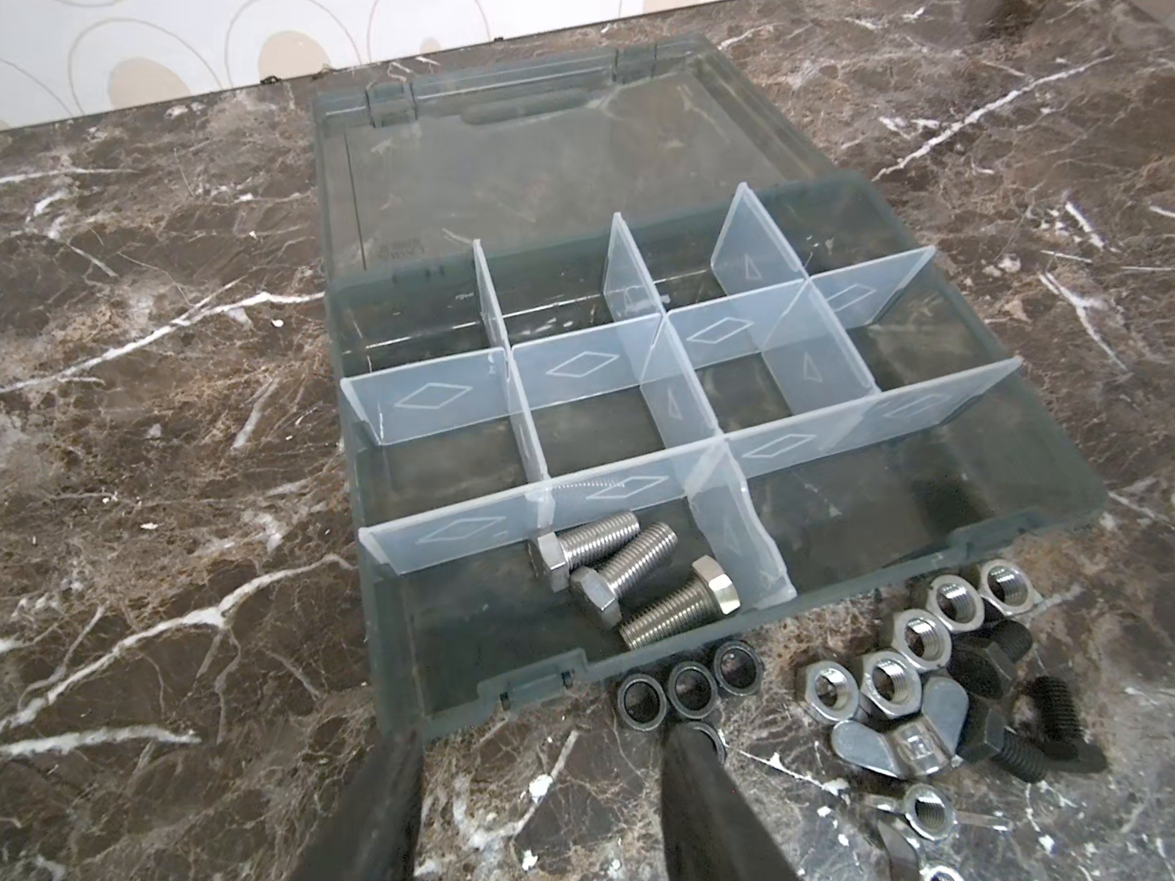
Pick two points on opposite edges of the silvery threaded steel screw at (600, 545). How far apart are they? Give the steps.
Physical size: about 4.9 cm
Edges: (534, 567), (637, 533)
Size in the image = sqrt((637 - 534)^2 + (567 - 533)^2) = 108 px
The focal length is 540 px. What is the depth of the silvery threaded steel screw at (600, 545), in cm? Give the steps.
Depth = focal length * physical size / size in the image = 540 * 4.9 / 108 = 24.5 cm
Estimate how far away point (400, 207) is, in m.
0.352
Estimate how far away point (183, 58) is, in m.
0.413
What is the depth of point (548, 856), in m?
0.205
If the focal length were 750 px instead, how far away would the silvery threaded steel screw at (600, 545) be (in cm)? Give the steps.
Depth = focal length * physical size / size in the image = 750 * 4.9 / 108 = 34.0 cm
